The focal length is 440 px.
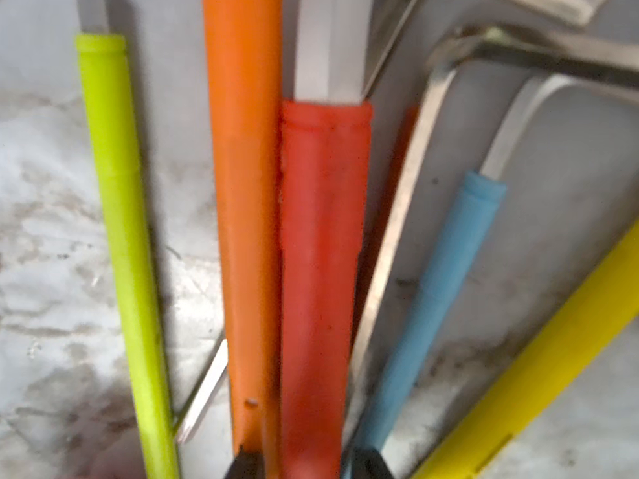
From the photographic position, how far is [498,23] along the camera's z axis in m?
0.070

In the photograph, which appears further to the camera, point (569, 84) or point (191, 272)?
point (191, 272)

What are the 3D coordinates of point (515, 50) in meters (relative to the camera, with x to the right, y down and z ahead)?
(0.031, -0.028, 0.069)

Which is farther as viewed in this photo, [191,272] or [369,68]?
[191,272]

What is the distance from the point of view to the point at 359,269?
0.090 metres

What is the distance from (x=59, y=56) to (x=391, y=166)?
6.6cm

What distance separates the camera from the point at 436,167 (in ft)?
0.264

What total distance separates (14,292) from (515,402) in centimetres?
11.5

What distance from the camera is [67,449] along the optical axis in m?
0.123

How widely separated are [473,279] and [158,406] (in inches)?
2.98

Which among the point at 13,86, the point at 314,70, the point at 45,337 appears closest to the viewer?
the point at 314,70

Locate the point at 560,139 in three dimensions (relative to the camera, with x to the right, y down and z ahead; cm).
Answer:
(4.2, -1.6, 7.6)

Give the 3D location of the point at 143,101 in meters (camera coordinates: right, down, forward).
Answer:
(-0.034, -0.025, 0.082)

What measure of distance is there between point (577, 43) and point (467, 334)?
54 mm

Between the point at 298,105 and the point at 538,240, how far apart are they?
0.052 meters

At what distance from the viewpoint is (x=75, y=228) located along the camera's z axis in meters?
0.095

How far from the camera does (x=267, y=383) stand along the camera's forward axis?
0.087m

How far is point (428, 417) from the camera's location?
103mm

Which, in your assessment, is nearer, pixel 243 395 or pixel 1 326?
pixel 243 395

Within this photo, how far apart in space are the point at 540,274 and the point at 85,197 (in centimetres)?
9.4

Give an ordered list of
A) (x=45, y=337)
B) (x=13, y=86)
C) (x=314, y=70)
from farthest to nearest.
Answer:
(x=45, y=337) > (x=13, y=86) > (x=314, y=70)

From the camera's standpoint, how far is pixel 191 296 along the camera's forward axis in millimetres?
98

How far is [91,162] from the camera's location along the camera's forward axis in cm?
8.8
